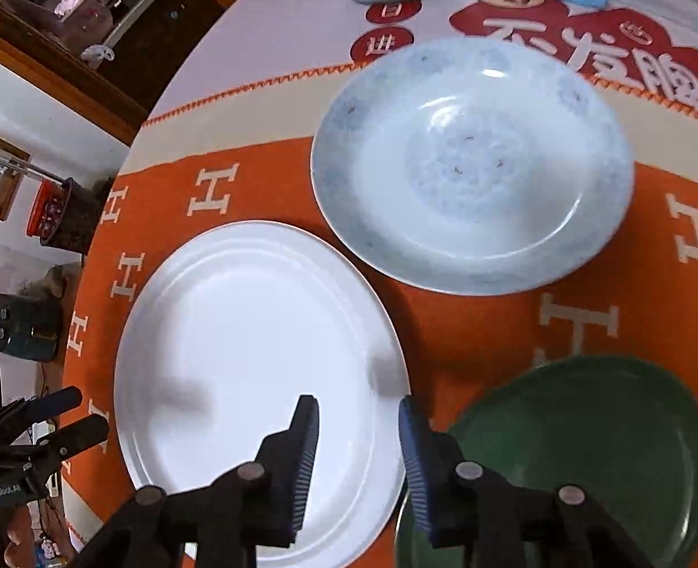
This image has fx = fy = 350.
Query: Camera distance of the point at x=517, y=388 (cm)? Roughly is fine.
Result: 14 cm
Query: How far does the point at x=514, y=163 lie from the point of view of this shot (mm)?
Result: 174 mm
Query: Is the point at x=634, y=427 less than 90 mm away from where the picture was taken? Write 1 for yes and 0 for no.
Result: 0
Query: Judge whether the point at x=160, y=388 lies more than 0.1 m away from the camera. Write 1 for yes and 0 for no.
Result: 1
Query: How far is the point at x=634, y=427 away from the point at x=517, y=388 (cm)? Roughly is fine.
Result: 7 cm
